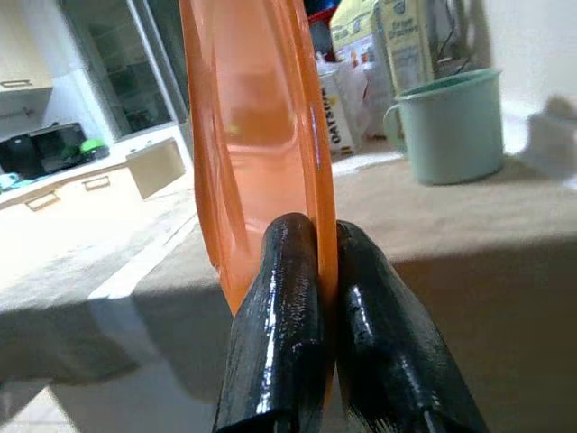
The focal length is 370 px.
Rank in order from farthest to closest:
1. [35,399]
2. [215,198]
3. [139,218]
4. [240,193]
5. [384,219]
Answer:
[139,218] → [35,399] → [384,219] → [215,198] → [240,193]

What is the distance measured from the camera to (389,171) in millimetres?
398

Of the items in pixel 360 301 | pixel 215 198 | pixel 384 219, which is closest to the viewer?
pixel 360 301

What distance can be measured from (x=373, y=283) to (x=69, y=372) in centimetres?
38.1

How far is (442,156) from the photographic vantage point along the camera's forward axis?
308 mm

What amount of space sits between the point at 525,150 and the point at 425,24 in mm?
261

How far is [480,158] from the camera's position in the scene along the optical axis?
0.301 metres

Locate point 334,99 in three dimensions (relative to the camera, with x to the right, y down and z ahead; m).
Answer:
(0.062, -0.152, 0.495)

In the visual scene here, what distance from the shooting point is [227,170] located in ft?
0.625

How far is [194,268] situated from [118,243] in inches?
7.20

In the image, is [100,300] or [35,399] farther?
[35,399]

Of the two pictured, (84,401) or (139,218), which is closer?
(84,401)

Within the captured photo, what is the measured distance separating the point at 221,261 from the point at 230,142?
0.274 feet

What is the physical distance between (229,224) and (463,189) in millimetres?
201

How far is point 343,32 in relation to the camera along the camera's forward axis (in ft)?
1.790

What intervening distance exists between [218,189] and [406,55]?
39.9 cm

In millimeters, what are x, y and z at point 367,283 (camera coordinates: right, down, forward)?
(14, 13, 64)

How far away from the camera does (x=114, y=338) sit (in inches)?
12.37

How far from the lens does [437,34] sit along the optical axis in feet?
1.855

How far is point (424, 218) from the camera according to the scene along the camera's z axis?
0.873ft

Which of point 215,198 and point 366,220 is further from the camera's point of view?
point 366,220

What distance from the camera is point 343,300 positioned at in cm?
6.4

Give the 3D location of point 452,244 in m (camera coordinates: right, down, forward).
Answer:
(0.100, 0.021, 0.222)
